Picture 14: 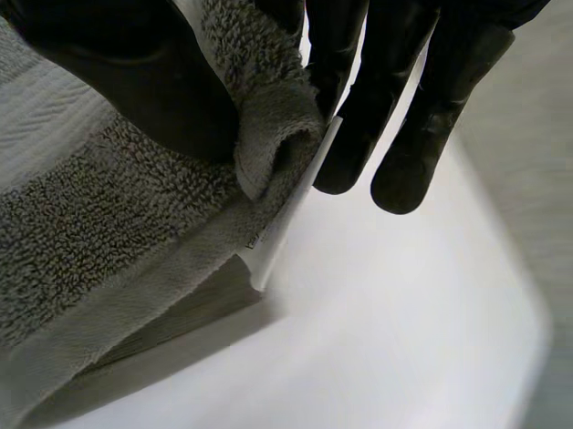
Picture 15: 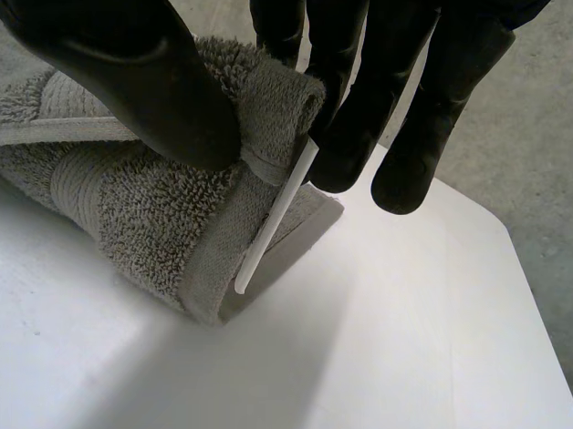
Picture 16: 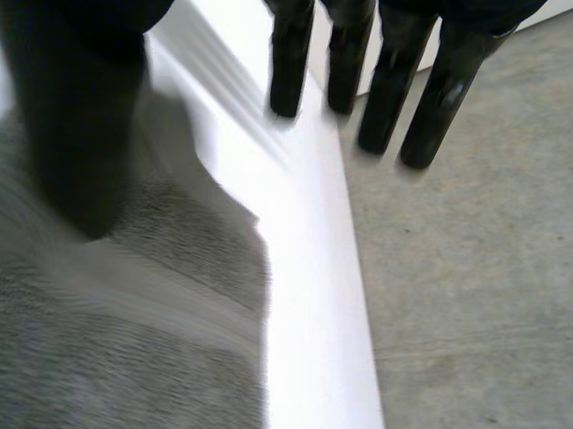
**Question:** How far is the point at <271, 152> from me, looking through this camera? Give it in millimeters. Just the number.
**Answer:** 452

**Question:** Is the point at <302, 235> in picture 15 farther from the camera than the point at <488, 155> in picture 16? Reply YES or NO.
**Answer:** NO

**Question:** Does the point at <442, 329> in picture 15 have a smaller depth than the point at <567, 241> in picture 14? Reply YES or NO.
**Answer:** YES

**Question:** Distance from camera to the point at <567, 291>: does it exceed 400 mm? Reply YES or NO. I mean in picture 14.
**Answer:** YES

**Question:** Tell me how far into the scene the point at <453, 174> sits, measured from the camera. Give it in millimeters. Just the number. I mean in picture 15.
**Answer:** 644

